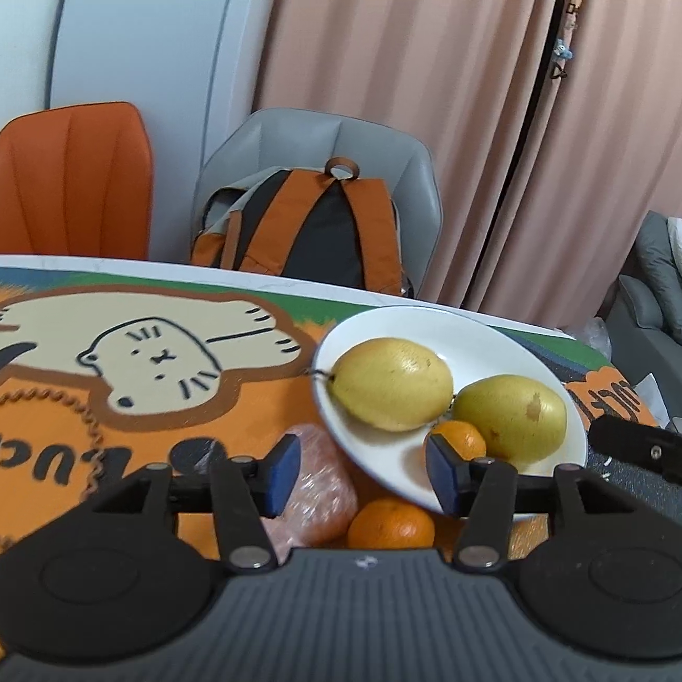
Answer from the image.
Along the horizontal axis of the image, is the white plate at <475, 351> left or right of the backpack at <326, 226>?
right

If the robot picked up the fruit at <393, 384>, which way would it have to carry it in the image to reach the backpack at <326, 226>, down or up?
up

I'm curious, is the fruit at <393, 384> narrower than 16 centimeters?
yes

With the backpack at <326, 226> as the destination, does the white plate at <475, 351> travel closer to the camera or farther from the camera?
farther

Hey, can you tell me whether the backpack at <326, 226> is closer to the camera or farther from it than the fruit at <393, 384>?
farther

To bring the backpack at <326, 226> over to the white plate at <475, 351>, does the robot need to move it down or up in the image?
down

